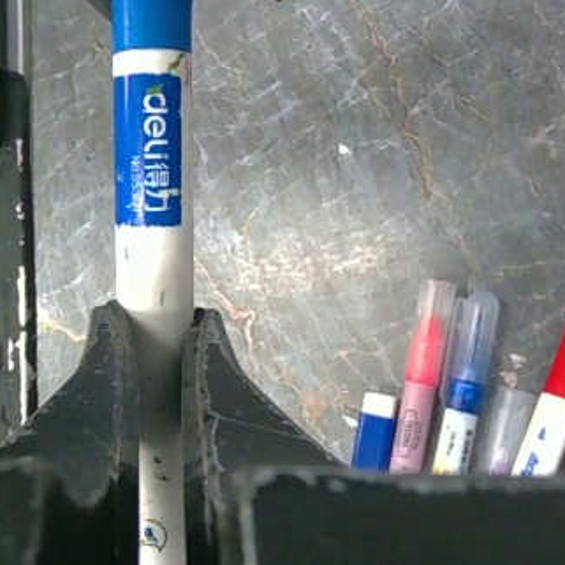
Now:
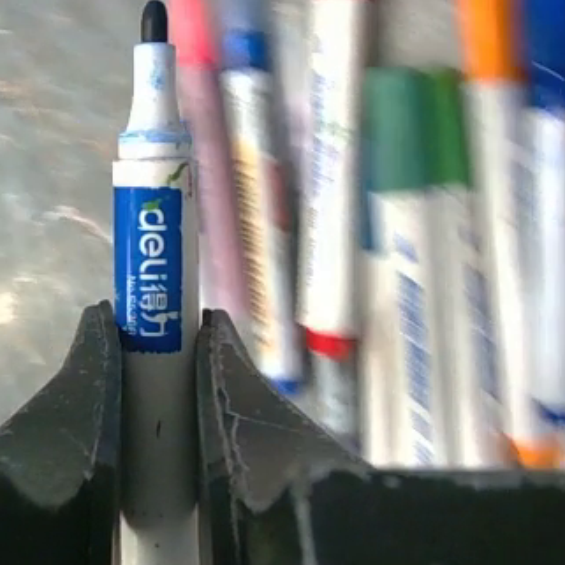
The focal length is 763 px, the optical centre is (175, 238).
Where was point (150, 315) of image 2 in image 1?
moved
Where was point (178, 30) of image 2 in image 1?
[417, 355]
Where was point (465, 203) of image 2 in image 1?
out of view
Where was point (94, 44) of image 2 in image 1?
[330, 318]
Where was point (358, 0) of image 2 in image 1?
out of view
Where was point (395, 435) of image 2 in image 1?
out of view
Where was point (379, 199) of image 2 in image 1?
out of view
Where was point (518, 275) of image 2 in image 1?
out of view
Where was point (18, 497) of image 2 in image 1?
on the gripper
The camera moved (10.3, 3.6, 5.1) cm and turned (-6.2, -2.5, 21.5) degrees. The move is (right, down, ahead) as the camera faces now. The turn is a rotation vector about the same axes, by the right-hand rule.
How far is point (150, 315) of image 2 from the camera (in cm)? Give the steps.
Same point in image 1: it moved, so can't triangulate
Estimated depth ≈ 13.4 cm
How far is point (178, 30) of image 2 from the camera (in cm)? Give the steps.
Same point in image 1: (417, 355)
Lens distortion: small
Corrected for the turn = (417, 355) rotated by (6.2, 2.5, -21.5) degrees = (464, 171)
Shift in x = 464 − 178 = 286 px
Pixels from centre = 464 − 175 = 289 px
Depth = (focal length × move right − pixels from centre × move ahead) ÷ shift = (763 × 10.3 − 289 × 5.1) ÷ 286 = (7858.9 − 1473.9) ÷ 286 = 6385 ÷ 286 = 22.3 cm
